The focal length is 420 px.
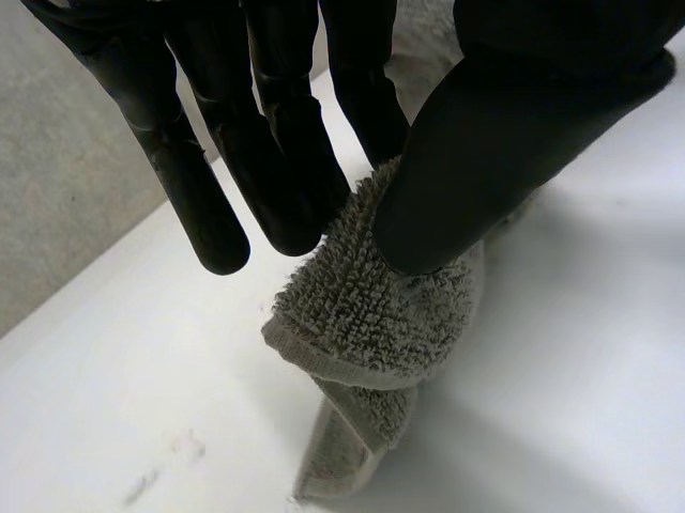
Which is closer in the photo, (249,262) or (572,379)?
(572,379)

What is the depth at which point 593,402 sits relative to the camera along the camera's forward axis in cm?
19.7

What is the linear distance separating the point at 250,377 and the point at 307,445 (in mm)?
83

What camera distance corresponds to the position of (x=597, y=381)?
0.203 metres

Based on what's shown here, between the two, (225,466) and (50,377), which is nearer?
(225,466)

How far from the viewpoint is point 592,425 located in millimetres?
190

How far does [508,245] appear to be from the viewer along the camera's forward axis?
0.295 metres

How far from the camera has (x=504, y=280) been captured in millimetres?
272

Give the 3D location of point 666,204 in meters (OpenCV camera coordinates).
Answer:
(0.208, -0.036, 0.268)

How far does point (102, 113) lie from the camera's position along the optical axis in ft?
2.292

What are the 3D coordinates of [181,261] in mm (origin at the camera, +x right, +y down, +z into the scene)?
(-205, 2, 531)

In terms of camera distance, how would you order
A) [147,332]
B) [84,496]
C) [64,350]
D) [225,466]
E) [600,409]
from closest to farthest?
[600,409], [225,466], [84,496], [147,332], [64,350]

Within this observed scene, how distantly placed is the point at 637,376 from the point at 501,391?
2.46 inches

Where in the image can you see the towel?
(375, 310)

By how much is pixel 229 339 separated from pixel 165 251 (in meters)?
0.287

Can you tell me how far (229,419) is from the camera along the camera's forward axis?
0.287 meters

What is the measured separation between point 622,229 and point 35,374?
2.038 ft

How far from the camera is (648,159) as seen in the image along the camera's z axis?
30.6cm
